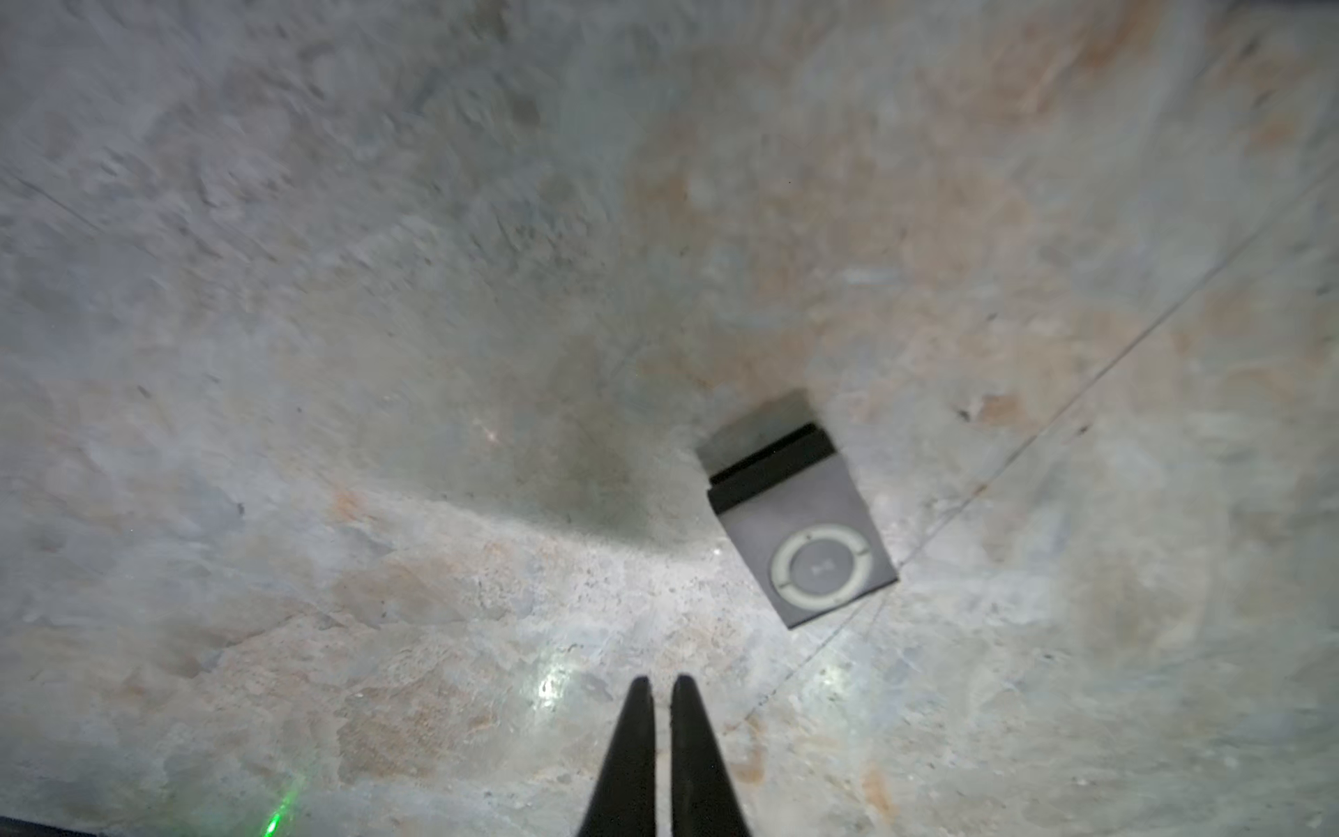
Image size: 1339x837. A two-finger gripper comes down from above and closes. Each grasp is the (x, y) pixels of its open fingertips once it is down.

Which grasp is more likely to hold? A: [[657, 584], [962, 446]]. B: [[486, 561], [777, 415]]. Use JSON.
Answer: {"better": "A", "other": "slips"}

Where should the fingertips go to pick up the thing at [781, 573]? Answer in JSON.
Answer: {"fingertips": [[704, 567], [903, 467]]}

